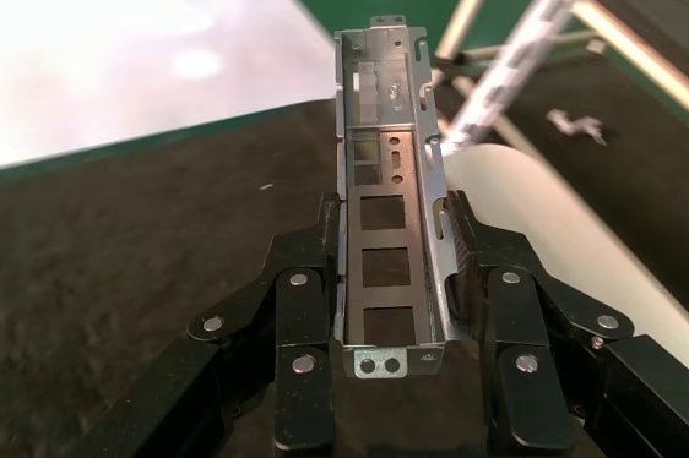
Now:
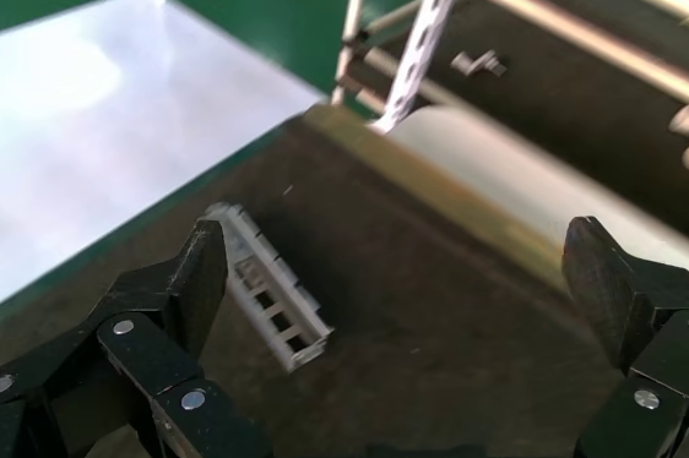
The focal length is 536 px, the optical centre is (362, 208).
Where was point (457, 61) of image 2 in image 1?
[553, 116]
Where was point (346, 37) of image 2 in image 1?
[440, 55]
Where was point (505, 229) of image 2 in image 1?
hidden
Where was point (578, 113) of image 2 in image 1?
[678, 214]
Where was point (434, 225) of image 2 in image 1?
hidden
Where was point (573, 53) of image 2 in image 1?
out of view
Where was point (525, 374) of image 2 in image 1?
out of view
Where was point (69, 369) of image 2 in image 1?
on the gripper
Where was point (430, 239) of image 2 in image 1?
hidden
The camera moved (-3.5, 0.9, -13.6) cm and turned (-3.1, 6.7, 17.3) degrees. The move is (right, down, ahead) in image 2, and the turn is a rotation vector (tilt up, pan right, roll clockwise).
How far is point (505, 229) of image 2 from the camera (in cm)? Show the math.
Same point in image 1: hidden, so can't triangulate
Depth by eye ≈ 45.8 cm
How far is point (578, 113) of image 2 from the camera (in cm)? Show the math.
Same point in image 1: (678, 214)
Lens distortion: small
With the camera's turn undone = (678, 214) rotated by (3.1, -6.7, -17.3) degrees = (585, 106)
Shift in x = 585 - 578 = 7 px, too small to triangulate
Depth by eye ≈ 133.5 cm
